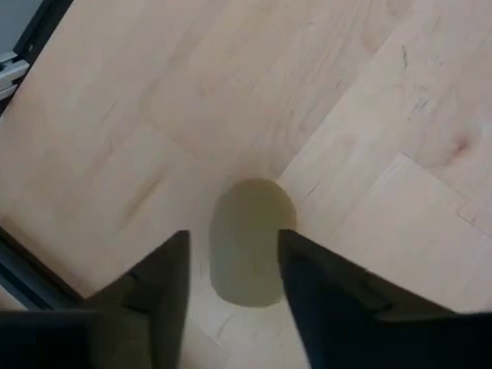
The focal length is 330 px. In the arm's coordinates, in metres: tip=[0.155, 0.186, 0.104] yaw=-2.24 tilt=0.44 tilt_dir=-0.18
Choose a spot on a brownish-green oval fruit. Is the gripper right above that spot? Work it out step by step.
Brownish-green oval fruit: at (251, 243)
Going straight down, the gripper lands at: (249, 223)
Offset right in the image ≈ 0.001 m
Offset up in the image ≈ -0.011 m
Image right, in the arm's axes = (cos(yaw), sin(yaw)) = (cos(-2.24), sin(-2.24)) = (-0.620, -0.784)
Image up, in the arm's axes = (-sin(yaw), cos(yaw)) = (0.784, -0.620)
Move = offset right × image right + offset up × image up = 0.001 × (-0.620, -0.784) + (-0.011) × (0.784, -0.620) = (-0.009, 0.006) m
Target = tip + move = (0.155, 0.186) + (-0.009, 0.006) = (0.146, 0.192) m
Length of the move = √((-0.009)² + 0.006²) = 0.011 m
Lined up (within 0.02 m)? 0.011 < 0.02, so yes
